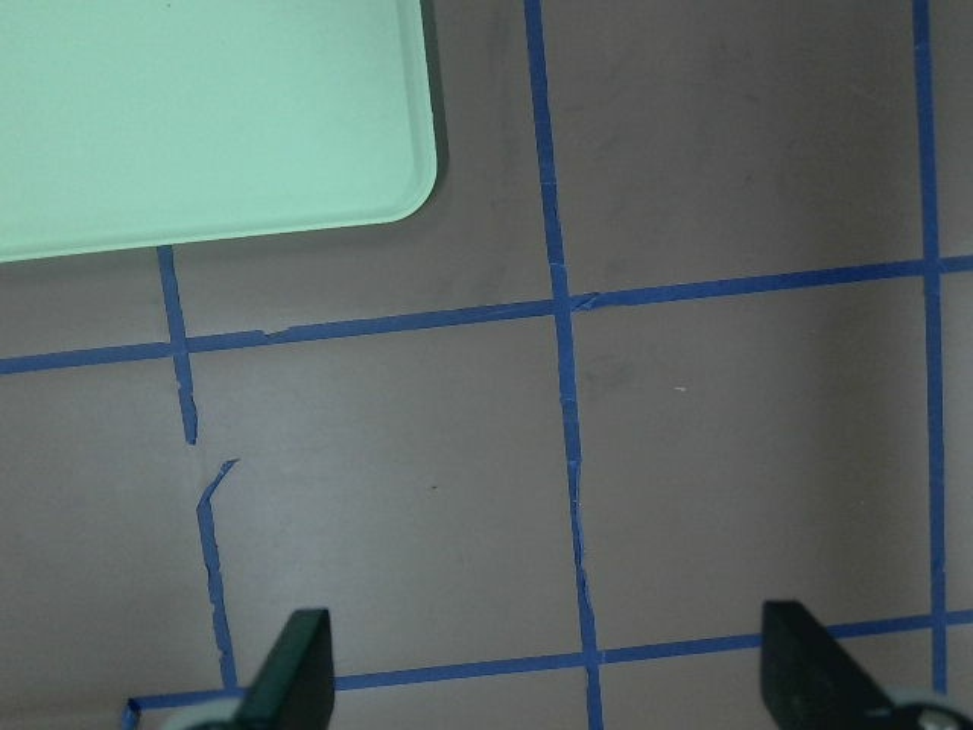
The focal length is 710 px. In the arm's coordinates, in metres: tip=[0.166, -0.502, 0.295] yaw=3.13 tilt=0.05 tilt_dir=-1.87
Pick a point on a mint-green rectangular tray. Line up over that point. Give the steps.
Mint-green rectangular tray: at (163, 120)
Spot straight below the gripper: (506, 432)
Gap right in the picture ≈ -0.204 m
Gap up in the picture ≈ 0.198 m
Picture right, in the arm's axes = (cos(yaw), sin(yaw)) = (cos(3.13), sin(3.13)) = (-1.000, 0.012)
Picture up, in the arm's axes = (-sin(yaw), cos(yaw)) = (-0.012, -1.000)
Move = gap right × picture right + gap up × picture up = -0.204 × (-1.000, 0.012) + 0.198 × (-0.012, -1.000) = (0.202, -0.200) m
Target = tip + move = (0.166, -0.502) + (0.202, -0.200) = (0.368, -0.702) m
Length of the move = √(0.202² + (-0.200)²) = 0.284 m
Lined up to begin with (within 0.02 m)? 0.284 ≥ 0.02, so no
